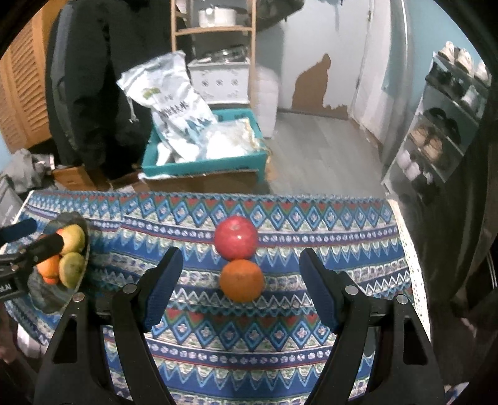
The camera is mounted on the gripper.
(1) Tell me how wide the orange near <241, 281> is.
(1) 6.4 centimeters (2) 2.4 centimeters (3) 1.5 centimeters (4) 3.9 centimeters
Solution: (1) 6.4 centimeters
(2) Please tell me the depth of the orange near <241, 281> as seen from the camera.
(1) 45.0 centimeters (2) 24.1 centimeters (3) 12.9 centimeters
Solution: (2) 24.1 centimeters
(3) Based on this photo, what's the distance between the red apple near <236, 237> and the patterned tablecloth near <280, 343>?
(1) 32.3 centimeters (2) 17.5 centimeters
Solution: (2) 17.5 centimeters
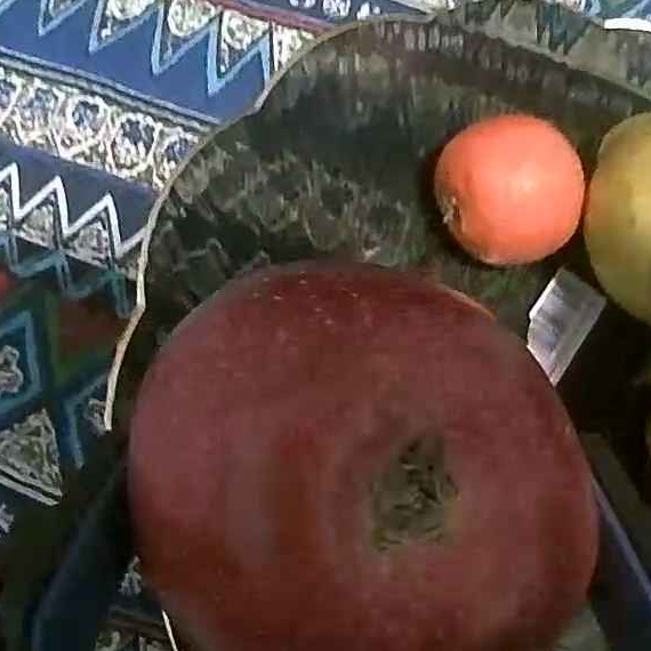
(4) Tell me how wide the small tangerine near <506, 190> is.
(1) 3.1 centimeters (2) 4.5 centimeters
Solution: (2) 4.5 centimeters
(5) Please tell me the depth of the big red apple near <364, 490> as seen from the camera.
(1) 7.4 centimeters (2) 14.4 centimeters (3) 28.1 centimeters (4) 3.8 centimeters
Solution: (1) 7.4 centimeters
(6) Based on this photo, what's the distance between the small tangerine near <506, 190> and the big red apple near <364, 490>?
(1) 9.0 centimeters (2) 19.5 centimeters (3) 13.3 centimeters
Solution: (3) 13.3 centimeters
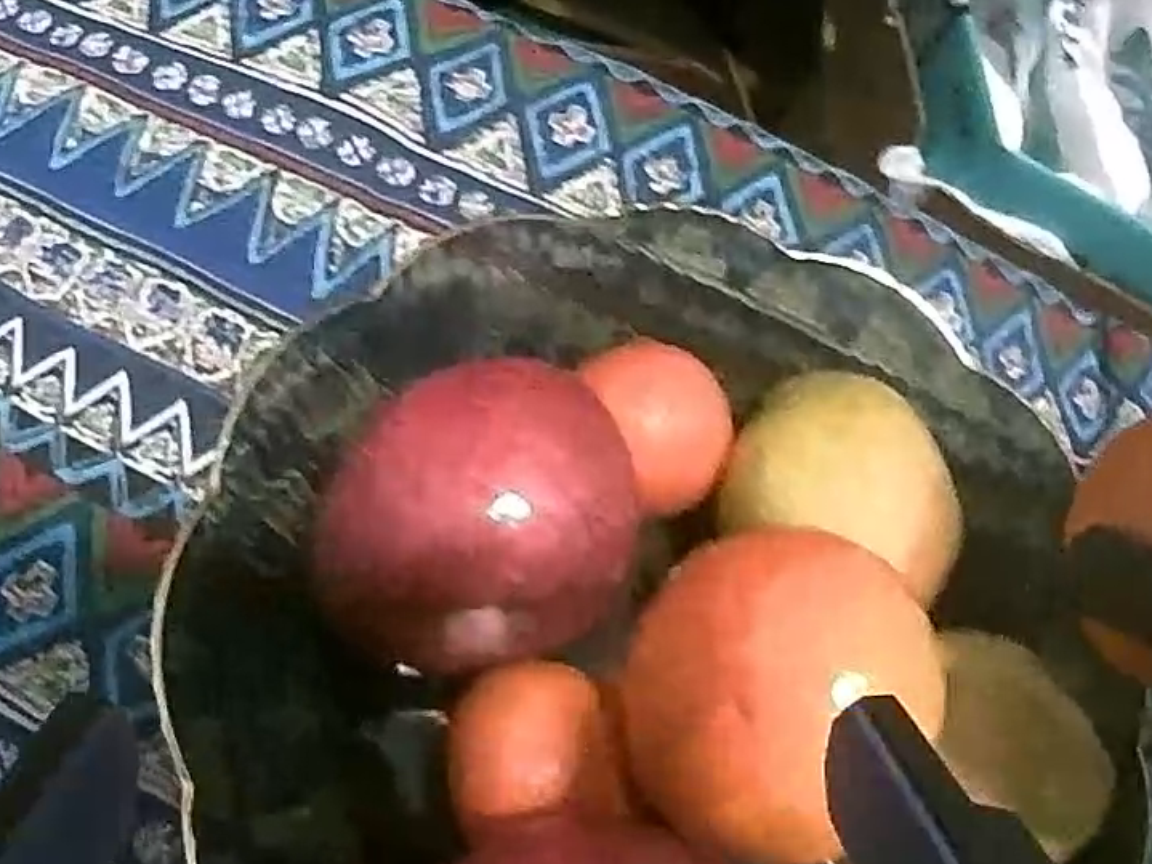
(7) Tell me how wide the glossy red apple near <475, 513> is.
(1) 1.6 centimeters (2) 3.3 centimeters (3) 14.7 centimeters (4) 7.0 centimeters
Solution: (4) 7.0 centimeters
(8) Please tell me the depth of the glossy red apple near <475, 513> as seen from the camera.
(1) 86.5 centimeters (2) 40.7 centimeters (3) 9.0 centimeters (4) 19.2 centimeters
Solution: (4) 19.2 centimeters
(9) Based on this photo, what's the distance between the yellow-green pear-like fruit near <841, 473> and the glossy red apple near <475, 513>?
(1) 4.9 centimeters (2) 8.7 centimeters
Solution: (2) 8.7 centimeters
